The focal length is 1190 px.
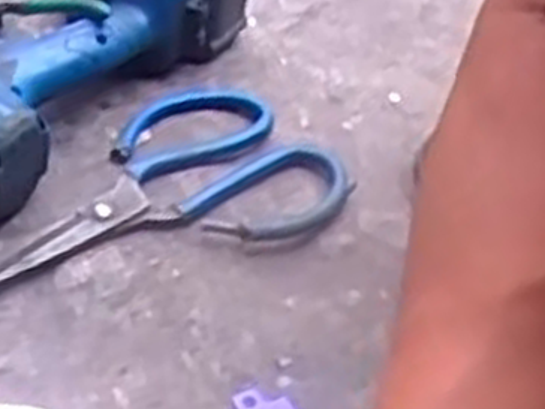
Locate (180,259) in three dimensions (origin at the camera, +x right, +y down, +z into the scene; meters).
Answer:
(-0.045, 0.027, 0.591)

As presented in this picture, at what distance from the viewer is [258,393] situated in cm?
53.7

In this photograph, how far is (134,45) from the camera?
2.148 ft

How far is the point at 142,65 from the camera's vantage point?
66.2 centimetres

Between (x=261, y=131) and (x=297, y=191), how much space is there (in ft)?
0.154

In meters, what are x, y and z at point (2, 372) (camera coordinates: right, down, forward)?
(-0.120, 0.075, 0.523)

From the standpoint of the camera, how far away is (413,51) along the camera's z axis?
29.73 inches

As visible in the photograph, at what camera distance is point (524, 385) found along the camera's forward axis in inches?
13.52

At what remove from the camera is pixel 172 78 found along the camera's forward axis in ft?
2.221

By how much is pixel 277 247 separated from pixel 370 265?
46 millimetres

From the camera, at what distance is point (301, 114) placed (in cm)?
68.7

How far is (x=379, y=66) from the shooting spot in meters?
0.737

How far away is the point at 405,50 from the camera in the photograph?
75.6 cm

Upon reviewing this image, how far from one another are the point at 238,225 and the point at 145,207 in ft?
0.155

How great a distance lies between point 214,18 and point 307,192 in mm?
117

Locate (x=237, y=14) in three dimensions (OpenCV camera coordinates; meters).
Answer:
(-0.020, -0.108, 0.687)
